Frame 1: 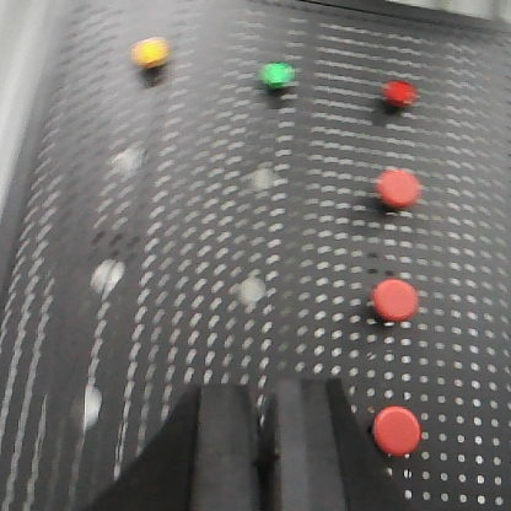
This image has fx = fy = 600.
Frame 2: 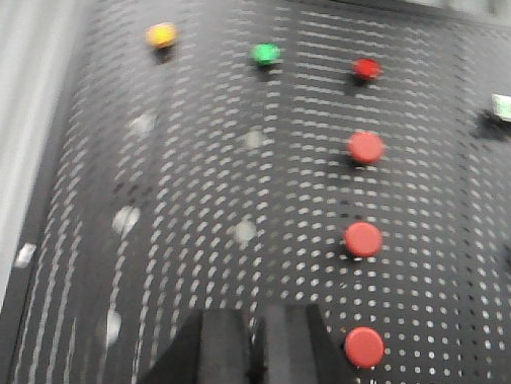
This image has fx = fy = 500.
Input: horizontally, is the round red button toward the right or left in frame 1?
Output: Right.
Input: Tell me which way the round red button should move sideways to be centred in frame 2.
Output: Left.
